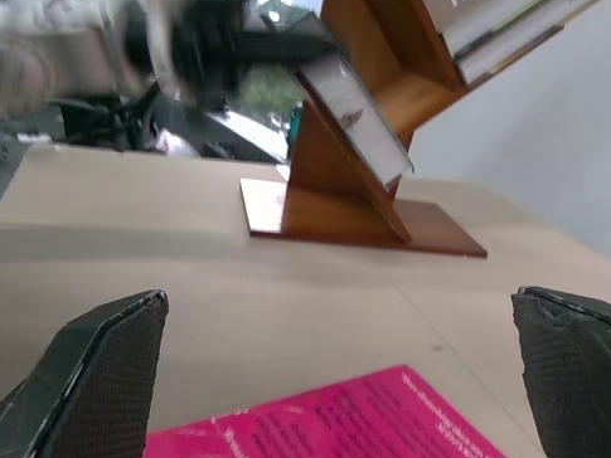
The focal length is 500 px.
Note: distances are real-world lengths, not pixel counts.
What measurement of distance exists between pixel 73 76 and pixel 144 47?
52mm

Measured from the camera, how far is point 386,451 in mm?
255

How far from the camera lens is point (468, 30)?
0.443 meters

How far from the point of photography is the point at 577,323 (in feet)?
0.249

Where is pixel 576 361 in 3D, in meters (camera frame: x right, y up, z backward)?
(0.041, -0.020, -0.075)

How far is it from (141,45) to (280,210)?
269 mm

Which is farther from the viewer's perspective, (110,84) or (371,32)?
(371,32)

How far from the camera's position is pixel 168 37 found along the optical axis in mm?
306

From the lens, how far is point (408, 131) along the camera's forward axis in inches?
20.26

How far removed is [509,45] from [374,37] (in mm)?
168

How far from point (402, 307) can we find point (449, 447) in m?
0.174

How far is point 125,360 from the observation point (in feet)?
0.249

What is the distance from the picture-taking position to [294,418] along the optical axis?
0.262 m

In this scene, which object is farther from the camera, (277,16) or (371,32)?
(371,32)

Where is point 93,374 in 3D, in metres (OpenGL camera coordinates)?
(-0.028, -0.019, -0.064)

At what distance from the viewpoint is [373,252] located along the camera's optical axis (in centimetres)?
53.5

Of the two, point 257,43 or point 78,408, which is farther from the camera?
point 257,43

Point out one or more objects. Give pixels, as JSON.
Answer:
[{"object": "wooden bookshelf", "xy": [352, 191]}]
